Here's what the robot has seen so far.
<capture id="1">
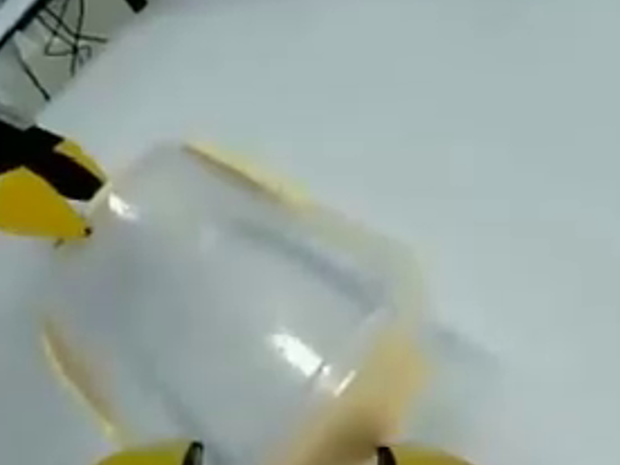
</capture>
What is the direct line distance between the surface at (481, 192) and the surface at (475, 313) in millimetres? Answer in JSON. {"result_mm": 65}
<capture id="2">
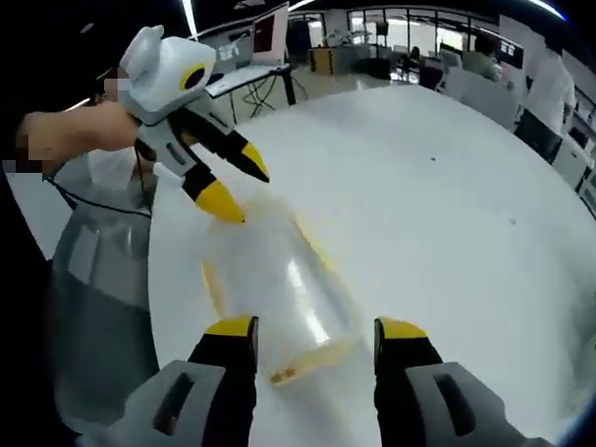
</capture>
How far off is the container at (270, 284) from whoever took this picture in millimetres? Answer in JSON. {"result_mm": 252}
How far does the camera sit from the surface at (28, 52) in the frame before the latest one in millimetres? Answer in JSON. {"result_mm": 888}
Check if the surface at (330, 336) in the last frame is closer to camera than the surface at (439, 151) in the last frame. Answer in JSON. {"result": true}
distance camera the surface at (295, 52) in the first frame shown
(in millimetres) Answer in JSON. {"result_mm": 378}
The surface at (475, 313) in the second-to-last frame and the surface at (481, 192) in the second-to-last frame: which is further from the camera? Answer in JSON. {"result": "surface at (481, 192) in the second-to-last frame"}
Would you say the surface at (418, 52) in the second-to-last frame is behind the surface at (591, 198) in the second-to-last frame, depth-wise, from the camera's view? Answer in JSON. {"result": true}
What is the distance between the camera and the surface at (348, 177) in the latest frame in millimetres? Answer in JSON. {"result_mm": 355}
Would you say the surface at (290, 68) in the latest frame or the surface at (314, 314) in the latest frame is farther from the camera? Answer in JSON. {"result": "surface at (290, 68) in the latest frame"}
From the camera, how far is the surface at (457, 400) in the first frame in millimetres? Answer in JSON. {"result_mm": 178}
